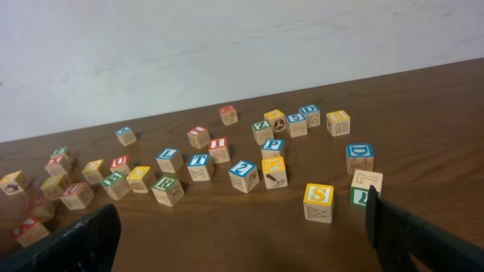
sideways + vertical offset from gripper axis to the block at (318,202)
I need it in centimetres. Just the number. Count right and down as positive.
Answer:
[+8.5, +10.7]
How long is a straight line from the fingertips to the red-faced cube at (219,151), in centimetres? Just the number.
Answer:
31.1
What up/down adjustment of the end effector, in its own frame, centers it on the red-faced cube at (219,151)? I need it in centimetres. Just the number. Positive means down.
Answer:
+12.1
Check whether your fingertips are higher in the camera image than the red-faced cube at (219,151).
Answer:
No
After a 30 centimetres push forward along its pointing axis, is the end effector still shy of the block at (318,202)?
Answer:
No
